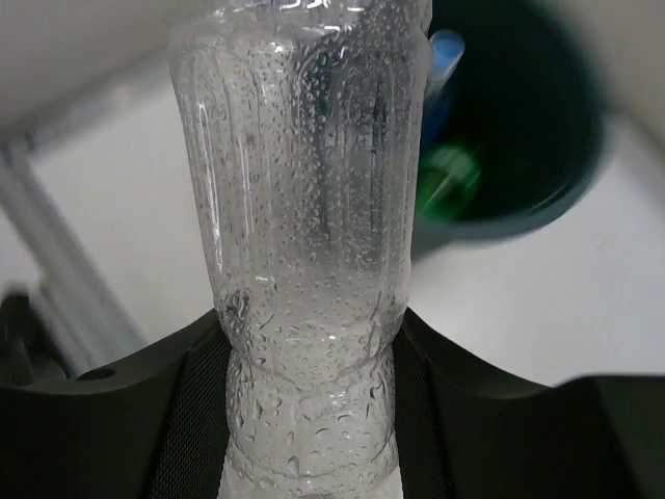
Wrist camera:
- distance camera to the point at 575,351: 49.0 cm
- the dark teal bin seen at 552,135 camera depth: 33.2 cm
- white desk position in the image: 104,239
